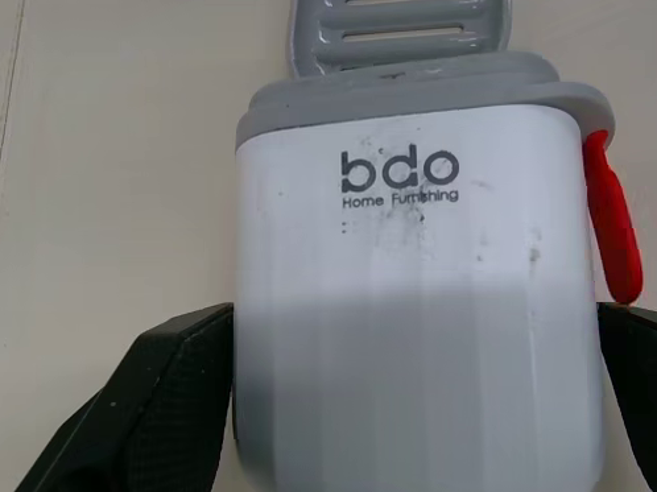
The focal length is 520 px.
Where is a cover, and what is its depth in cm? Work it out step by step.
Location: (406, 83)
Edge pixels: (251, 102), (602, 93)
Size in the image = √((602 − 251)² + (102 − 93)²) = 351 px
Physical size ≈ 6.2 cm
Distance from the camera = focal length × physical size ÷ size in the image = 520 × 6.2 ÷ 351 = 9.2 cm
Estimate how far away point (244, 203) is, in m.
0.09
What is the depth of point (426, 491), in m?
0.07
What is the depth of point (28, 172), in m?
0.14
